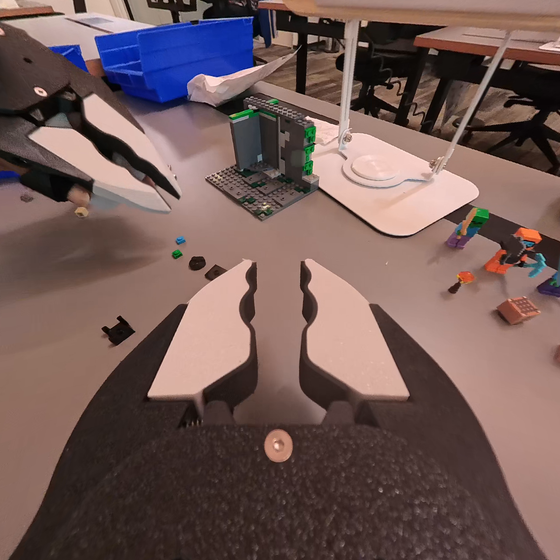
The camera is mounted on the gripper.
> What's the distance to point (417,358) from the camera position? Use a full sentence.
Seen from the camera, point (417,358) lies at a depth of 7.3cm.
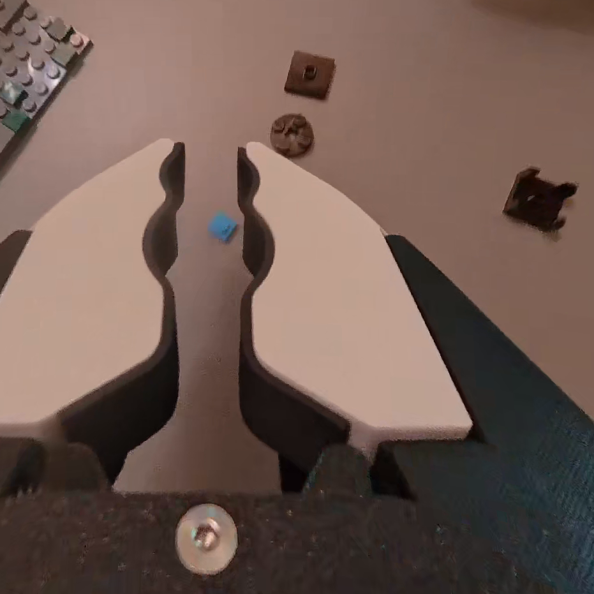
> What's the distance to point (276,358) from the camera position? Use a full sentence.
Seen from the camera, point (276,358) lies at a depth of 7.5cm.
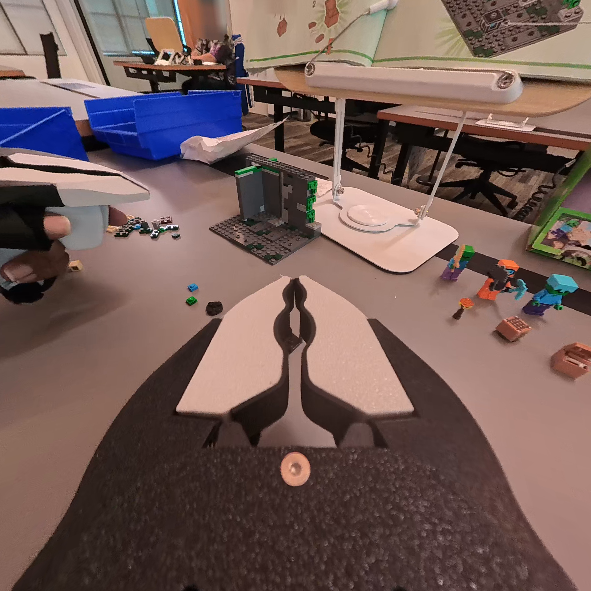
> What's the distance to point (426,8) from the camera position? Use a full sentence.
Seen from the camera, point (426,8) lies at a depth of 22.6cm.
